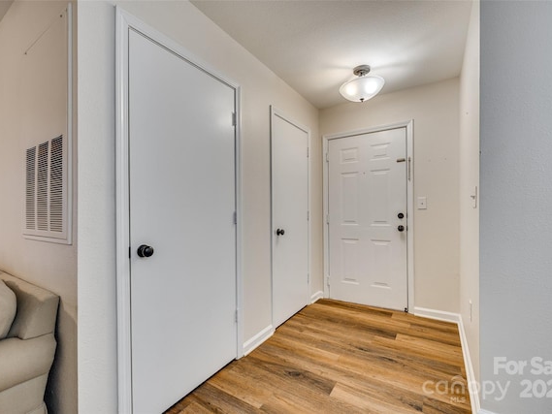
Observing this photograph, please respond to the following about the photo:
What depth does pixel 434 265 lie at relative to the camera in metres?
2.56

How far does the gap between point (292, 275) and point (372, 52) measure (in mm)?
2141

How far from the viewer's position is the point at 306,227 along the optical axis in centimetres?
291

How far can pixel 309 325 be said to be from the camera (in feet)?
8.15

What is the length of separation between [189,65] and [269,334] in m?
2.14

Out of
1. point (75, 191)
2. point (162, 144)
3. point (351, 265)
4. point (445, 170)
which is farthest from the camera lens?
point (351, 265)

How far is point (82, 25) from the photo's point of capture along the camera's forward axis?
1.15 meters

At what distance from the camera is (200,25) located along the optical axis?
1.69m

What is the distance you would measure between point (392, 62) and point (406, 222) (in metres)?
1.54

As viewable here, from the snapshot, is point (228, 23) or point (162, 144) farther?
point (228, 23)

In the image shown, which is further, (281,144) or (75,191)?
(281,144)

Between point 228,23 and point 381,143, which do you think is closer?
point 228,23

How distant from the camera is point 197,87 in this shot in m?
1.65

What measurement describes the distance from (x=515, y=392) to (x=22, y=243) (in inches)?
107

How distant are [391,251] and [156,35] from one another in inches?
108

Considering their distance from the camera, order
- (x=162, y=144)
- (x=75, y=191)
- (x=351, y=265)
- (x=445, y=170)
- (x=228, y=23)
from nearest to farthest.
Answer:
(x=75, y=191)
(x=162, y=144)
(x=228, y=23)
(x=445, y=170)
(x=351, y=265)

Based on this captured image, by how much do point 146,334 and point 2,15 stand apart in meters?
2.28

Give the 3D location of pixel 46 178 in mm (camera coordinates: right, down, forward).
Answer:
(-1148, -141, 1329)

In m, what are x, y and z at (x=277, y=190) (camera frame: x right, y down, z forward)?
(0.02, -0.16, 2.43)

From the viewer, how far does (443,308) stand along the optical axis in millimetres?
2515

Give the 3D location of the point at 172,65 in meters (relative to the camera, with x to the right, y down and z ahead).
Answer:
(-0.59, -0.81, 1.50)

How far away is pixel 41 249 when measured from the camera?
1359mm

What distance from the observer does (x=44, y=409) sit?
1.21 m
